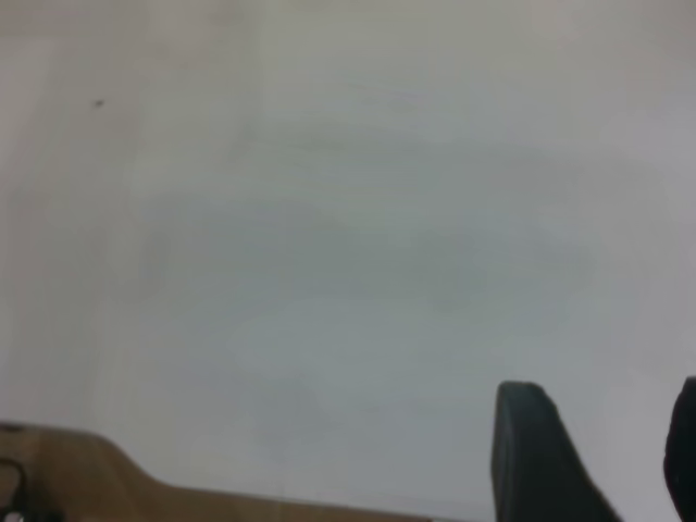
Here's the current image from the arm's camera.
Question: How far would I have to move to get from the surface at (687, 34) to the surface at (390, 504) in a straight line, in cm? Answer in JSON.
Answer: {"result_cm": 43.7}

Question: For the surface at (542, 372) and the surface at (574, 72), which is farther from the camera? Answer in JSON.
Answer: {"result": "surface at (574, 72)"}

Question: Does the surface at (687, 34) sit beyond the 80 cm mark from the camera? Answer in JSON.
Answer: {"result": false}

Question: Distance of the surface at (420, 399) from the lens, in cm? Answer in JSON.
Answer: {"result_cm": 42.2}

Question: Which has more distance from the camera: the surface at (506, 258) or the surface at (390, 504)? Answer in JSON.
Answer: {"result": "surface at (506, 258)"}

